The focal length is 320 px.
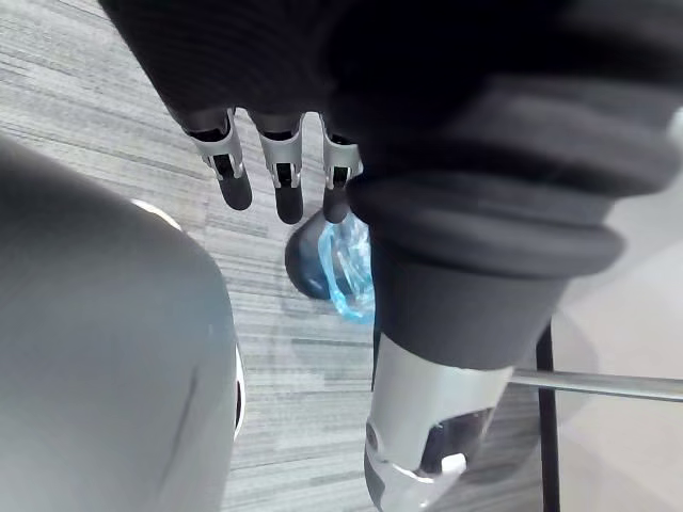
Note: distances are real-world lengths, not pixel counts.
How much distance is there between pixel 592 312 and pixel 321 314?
0.866 metres

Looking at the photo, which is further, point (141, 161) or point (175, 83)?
point (141, 161)

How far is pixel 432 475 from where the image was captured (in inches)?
3.70

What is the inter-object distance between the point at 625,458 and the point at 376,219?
1.214 metres

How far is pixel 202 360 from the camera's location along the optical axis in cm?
12.4

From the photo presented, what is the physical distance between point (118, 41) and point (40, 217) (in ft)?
2.058

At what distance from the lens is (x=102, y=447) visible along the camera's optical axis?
0.282ft

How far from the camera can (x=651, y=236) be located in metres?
0.884

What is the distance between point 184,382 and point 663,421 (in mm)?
1161

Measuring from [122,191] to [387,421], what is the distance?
1.858 feet

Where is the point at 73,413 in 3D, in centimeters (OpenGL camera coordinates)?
(-7.0, -3.7, -8.1)

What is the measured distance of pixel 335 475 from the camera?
2.063 feet

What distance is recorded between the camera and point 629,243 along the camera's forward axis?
92.6 cm

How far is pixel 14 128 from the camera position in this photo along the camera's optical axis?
43.6cm

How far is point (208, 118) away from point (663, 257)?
1162mm

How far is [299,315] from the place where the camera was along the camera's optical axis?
63.0cm

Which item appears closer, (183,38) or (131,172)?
(183,38)

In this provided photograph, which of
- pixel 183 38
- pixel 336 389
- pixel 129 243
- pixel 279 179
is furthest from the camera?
pixel 336 389

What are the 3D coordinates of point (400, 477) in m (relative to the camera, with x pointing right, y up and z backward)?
(0.015, -0.062, -0.095)

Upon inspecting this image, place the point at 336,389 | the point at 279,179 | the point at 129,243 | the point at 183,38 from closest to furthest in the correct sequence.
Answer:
the point at 183,38
the point at 129,243
the point at 279,179
the point at 336,389

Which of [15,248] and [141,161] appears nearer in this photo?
[15,248]

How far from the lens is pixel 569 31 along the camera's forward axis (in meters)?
0.038

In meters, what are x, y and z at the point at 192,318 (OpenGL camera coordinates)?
(-0.060, -0.020, -0.123)
